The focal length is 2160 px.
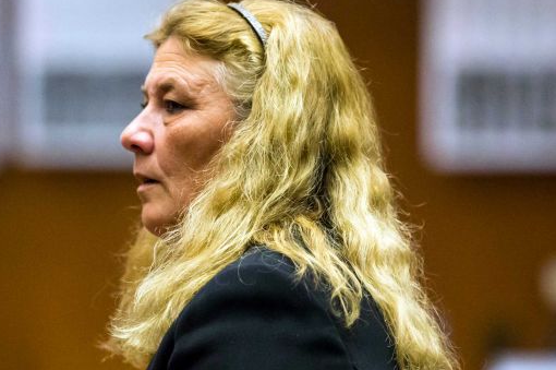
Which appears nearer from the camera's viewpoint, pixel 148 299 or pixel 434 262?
pixel 148 299

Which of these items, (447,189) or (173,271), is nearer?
(173,271)

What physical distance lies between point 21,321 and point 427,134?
2.16 meters

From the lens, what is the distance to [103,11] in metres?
10.1

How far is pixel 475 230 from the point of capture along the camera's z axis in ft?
34.5

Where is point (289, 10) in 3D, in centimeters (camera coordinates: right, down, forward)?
(2, -28, 352)

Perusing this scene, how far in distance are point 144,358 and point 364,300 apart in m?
0.80

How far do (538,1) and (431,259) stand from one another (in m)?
1.36

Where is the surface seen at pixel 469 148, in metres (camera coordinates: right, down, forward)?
(0.92, -0.17, 10.32)

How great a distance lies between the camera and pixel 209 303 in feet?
8.96

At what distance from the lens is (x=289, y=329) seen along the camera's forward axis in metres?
2.67

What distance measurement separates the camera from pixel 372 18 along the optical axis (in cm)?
1040

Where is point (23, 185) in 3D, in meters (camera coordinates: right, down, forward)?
(-1.23, 0.00, 10.44)

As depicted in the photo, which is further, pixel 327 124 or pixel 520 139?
pixel 520 139

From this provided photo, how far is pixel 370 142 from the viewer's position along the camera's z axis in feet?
11.4

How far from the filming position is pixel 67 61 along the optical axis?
10.2m

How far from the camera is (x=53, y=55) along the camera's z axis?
33.5 feet

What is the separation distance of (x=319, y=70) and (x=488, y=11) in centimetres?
681

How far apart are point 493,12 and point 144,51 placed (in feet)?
5.37

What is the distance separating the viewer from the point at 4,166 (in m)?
10.4

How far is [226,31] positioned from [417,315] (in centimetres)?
58
